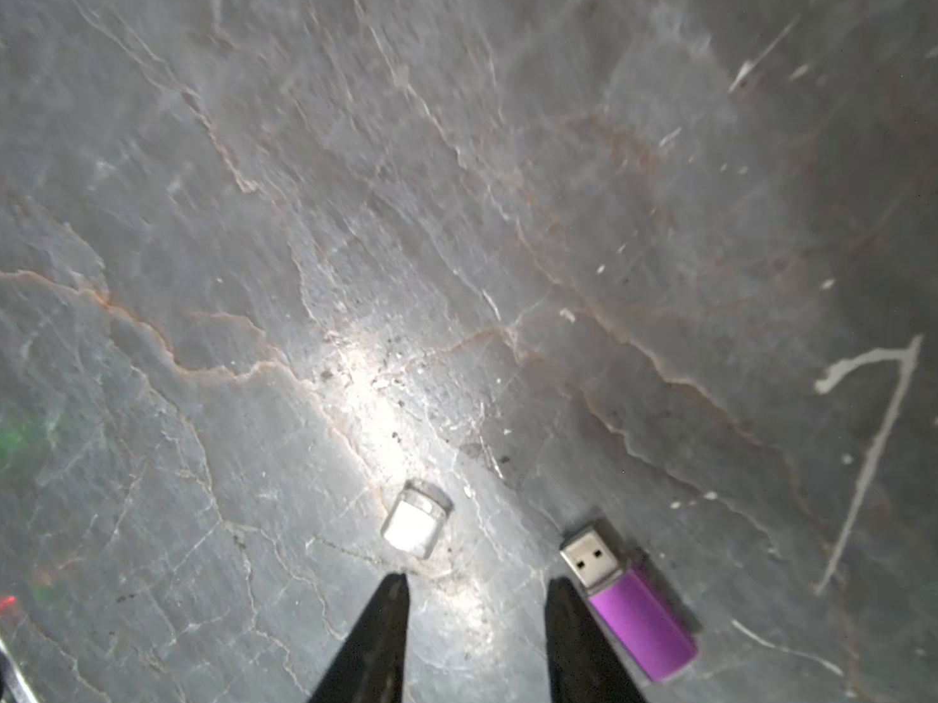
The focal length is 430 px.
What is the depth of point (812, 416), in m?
0.114
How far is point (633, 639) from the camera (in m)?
0.123
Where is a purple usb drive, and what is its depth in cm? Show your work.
Position in the image: (637, 614)
Opposite edges: (575, 536), (680, 668)
Span in the image = sqrt((680 - 575)^2 + (668 - 536)^2) = 169 px
True span ≈ 4.7 cm
Depth = focal length * true span / span in the image = 430 * 4.7 / 169 = 12.0 cm
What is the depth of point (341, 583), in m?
0.144
